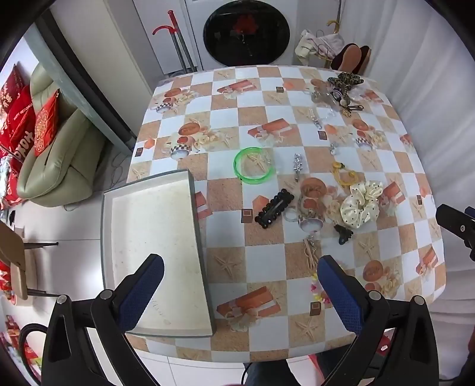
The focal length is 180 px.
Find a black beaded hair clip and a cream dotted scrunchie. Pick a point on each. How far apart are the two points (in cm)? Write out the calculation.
Black beaded hair clip: at (281, 201), depth ~ 31.4 cm
Cream dotted scrunchie: at (360, 208), depth ~ 28.3 cm
Difference across the image ~ 14.9 cm
Depth difference = 31.4 - 28.3 = 3.1 cm
Straight-line distance = sqrt(difference across the image**2 + depth difference**2) = sqrt(14.9**2 + 3.1**2) = 15.2 cm
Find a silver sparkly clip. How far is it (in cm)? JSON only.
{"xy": [297, 158], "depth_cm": 34.5}
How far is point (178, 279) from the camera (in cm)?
28.5
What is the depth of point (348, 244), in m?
0.284
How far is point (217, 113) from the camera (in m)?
0.399
